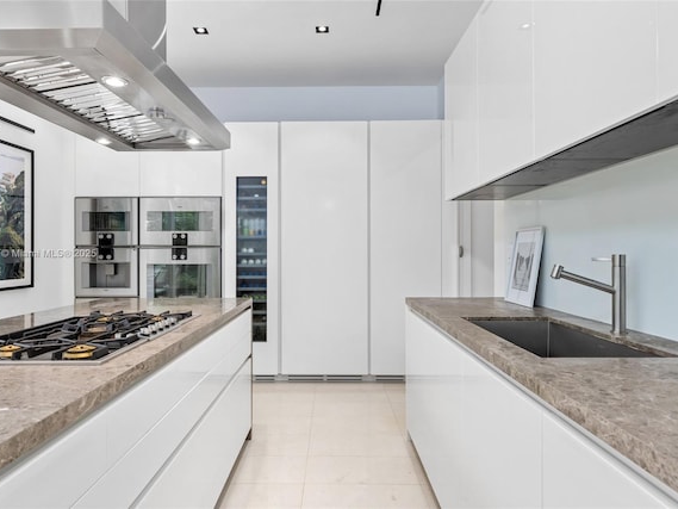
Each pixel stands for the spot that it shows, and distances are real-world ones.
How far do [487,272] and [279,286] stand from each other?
1808 millimetres

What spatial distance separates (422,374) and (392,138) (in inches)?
91.0

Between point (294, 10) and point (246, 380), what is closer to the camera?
point (246, 380)

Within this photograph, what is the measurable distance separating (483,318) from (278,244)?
2.29 m

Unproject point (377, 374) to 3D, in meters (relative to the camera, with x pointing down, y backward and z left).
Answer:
(1.03, -3.85, -0.32)

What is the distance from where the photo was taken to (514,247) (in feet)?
8.14

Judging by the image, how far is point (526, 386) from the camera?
102 cm

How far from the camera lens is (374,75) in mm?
4219

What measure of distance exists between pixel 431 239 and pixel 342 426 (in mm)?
1757

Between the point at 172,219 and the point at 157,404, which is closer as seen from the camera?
the point at 157,404

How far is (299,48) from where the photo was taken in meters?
3.60

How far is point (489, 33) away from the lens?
189cm

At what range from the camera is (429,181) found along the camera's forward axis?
3870 mm

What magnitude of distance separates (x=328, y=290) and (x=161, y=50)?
251 centimetres

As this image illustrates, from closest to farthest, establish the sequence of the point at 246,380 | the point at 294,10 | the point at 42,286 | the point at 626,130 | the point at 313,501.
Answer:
the point at 626,130
the point at 313,501
the point at 246,380
the point at 294,10
the point at 42,286

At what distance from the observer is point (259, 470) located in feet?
7.54

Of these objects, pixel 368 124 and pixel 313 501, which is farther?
pixel 368 124

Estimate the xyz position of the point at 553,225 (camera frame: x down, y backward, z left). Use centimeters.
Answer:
(-13, -214, -101)

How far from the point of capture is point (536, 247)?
2205 millimetres

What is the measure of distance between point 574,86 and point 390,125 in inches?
107

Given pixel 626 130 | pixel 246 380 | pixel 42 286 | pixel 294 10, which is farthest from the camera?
pixel 42 286

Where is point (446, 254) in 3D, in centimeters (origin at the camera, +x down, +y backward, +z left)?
(0, -387, -92)

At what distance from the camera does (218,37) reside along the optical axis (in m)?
3.41
